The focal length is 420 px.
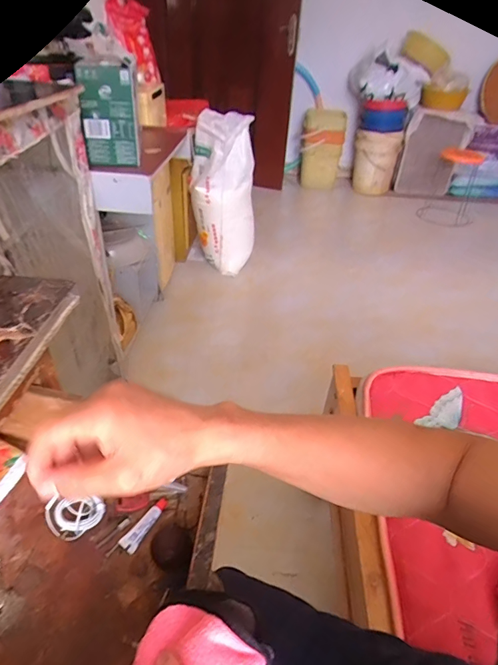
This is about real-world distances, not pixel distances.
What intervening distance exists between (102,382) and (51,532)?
79.7 centimetres

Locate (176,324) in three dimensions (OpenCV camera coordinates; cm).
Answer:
(-32.4, -3.7, 184.6)

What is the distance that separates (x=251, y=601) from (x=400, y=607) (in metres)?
0.227

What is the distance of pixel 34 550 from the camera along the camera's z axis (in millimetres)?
413

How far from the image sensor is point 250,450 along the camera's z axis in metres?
0.317

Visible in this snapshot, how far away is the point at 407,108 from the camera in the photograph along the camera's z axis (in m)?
2.132

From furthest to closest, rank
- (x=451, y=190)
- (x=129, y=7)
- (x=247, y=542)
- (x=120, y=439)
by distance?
(x=451, y=190), (x=129, y=7), (x=247, y=542), (x=120, y=439)

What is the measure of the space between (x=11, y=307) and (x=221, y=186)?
1460 mm

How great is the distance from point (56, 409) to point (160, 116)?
1365mm

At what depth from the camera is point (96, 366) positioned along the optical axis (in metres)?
1.164

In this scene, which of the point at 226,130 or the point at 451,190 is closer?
the point at 226,130

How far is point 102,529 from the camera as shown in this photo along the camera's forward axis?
1.458 ft

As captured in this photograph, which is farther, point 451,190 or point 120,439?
point 451,190

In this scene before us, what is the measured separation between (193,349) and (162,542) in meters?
1.450

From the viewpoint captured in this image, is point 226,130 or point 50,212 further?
point 226,130

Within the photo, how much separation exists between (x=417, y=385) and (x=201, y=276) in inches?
49.58

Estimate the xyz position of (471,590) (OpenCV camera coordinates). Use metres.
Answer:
(0.327, 0.379, 0.610)

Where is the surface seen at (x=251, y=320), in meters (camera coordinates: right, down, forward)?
(0.014, -0.057, 1.927)

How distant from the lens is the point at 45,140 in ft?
2.524

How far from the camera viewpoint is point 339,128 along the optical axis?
2313mm

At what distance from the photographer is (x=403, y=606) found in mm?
608

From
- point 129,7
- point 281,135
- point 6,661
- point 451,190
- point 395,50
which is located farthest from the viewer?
point 281,135

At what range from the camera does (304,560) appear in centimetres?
102.4
